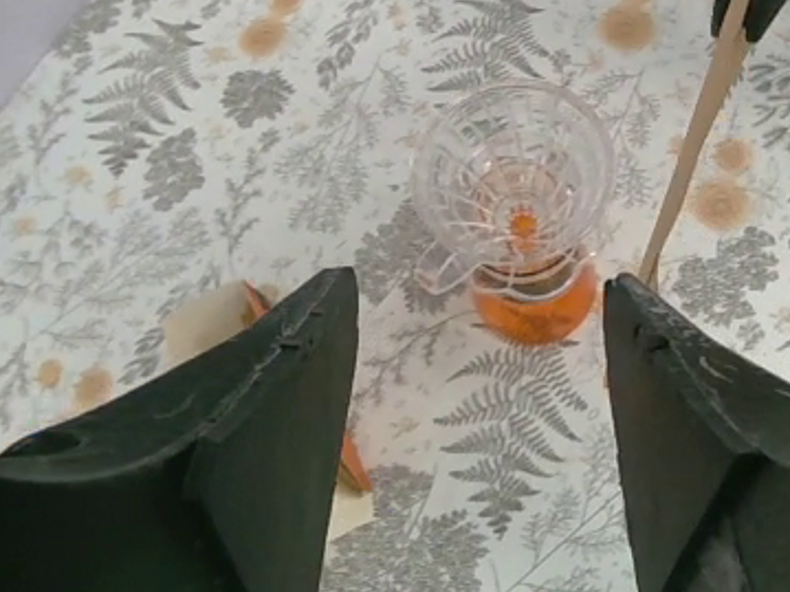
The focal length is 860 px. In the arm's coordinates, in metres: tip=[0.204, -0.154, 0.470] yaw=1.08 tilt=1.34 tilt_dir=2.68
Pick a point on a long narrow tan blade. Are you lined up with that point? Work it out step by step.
Long narrow tan blade: pixel (731, 47)
Going straight down, the gripper lands at: (572, 529)
Offset right in the image ≈ 0.054 m
Offset up in the image ≈ 0.065 m
Image right, in the arm's axes = (cos(yaw), sin(yaw)) = (cos(1.08), sin(1.08)) = (0.471, 0.882)
Image up, in the arm's axes = (-sin(yaw), cos(yaw)) = (-0.882, 0.471)
Move = offset right × image right + offset up × image up = 0.054 × (0.471, 0.882) + 0.065 × (-0.882, 0.471) = (-0.032, 0.078) m
Target = tip + move = (0.204, -0.154) + (-0.032, 0.078) = (0.172, -0.076) m
Distance to move = √((-0.032)² + 0.078²) = 0.084 m
Lined up (within 0.02 m)? 0.084 ≥ 0.02, so no
